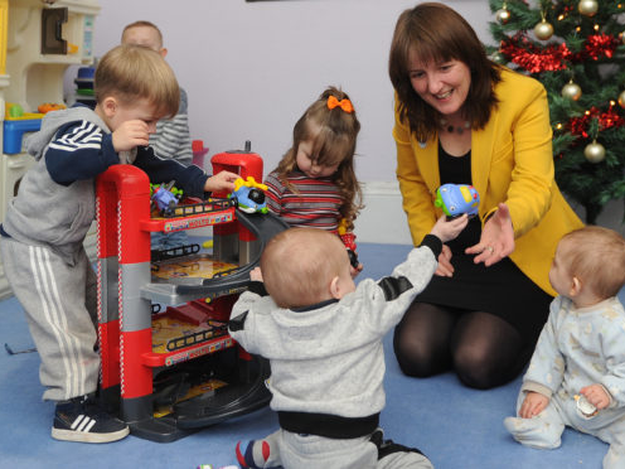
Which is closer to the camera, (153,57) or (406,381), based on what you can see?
(153,57)

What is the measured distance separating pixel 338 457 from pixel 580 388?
60 centimetres

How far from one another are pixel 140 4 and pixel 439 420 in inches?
105

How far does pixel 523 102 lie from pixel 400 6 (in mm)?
1547

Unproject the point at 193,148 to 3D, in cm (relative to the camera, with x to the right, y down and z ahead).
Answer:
(-53, -38, 347)

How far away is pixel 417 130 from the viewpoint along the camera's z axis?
208 cm

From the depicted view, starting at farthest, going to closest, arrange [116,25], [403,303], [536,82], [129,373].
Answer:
1. [116,25]
2. [536,82]
3. [129,373]
4. [403,303]

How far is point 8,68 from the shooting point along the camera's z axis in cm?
282

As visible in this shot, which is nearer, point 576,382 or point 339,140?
point 576,382

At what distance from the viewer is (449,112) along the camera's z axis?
1927 millimetres

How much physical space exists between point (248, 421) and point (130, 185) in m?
0.60

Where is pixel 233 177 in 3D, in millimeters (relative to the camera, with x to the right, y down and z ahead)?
(-188, -137, 1862)

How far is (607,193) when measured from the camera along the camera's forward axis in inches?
110

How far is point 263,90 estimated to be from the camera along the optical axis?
3.61m

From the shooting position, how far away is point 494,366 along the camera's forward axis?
75.7 inches

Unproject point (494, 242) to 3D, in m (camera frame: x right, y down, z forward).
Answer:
(0.42, 0.02, 1.76)

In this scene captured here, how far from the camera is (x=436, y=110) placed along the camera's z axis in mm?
2057

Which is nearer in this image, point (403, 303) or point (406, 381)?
point (403, 303)

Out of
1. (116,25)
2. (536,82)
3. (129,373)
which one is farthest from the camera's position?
(116,25)

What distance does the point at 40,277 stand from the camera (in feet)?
5.51

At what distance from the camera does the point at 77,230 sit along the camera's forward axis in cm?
170

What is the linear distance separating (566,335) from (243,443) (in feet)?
2.40

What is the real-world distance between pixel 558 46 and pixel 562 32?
0.10m
